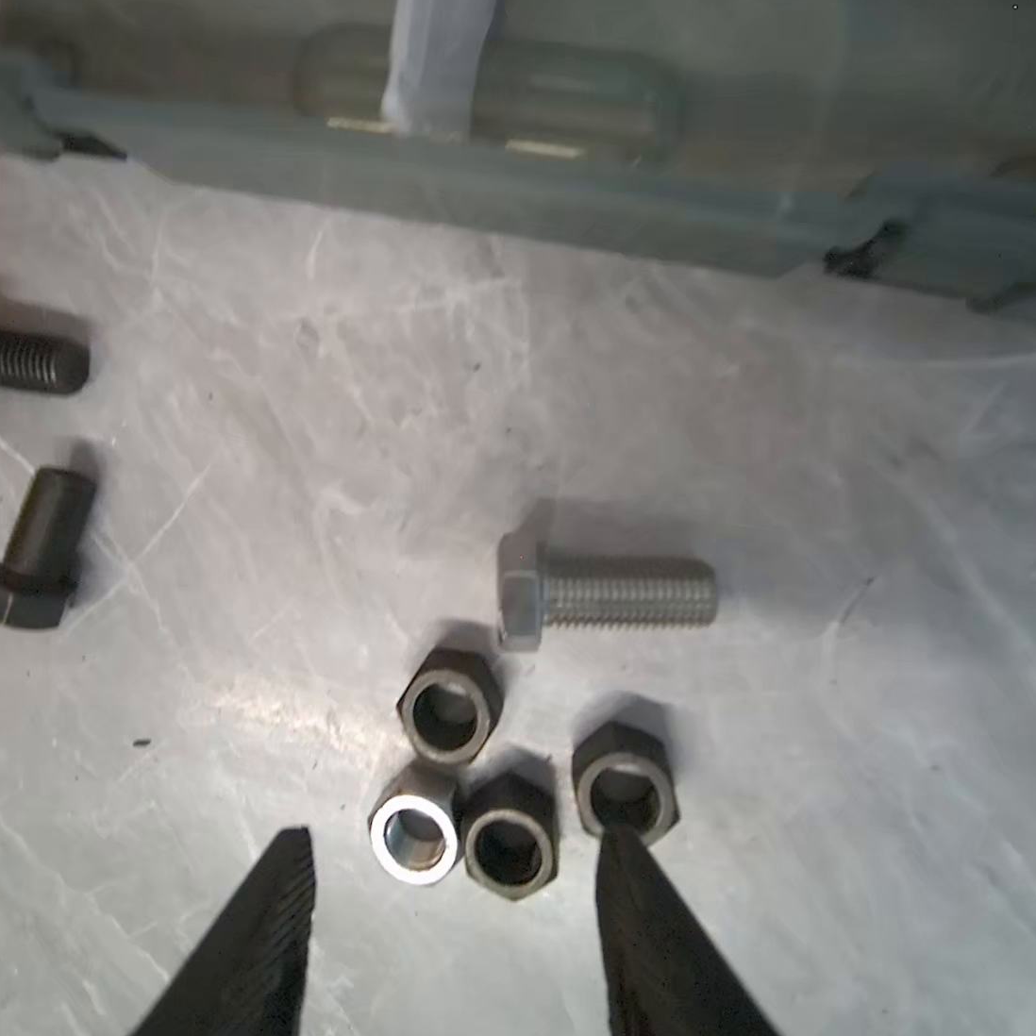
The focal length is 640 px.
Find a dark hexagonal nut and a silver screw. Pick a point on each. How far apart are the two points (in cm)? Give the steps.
Dark hexagonal nut: at (509, 812), depth ≈ 15.7 cm
Silver screw: at (553, 589), depth ≈ 14.4 cm
Difference in the image plane ≈ 5.4 cm
Depth difference = 15.7 − 14.4 = 1.3 cm
Straight-line distance = √(difference in the image plane² + depth difference²) = √(5.4² + 1.3²) = 5.6 cm
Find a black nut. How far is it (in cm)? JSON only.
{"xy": [452, 694], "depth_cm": 17.0}
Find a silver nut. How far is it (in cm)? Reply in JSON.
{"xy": [414, 840], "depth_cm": 17.1}
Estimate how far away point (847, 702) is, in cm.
15.1
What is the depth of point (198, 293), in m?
0.18
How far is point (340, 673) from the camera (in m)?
0.18
